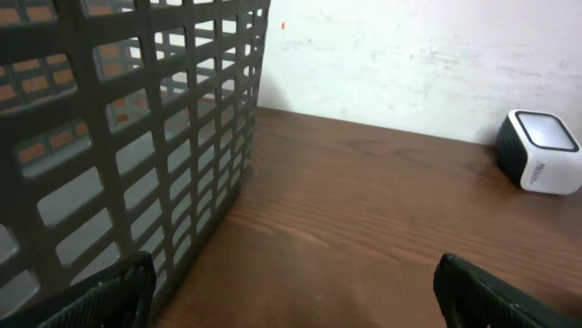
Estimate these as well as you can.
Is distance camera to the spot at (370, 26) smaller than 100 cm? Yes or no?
Yes

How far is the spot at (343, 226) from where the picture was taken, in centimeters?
34.5 cm

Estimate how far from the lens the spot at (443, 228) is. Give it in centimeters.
35.6 cm

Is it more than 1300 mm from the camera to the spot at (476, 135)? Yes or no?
No

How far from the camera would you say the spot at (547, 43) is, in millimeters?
464 mm

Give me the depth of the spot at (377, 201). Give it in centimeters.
38.8 cm

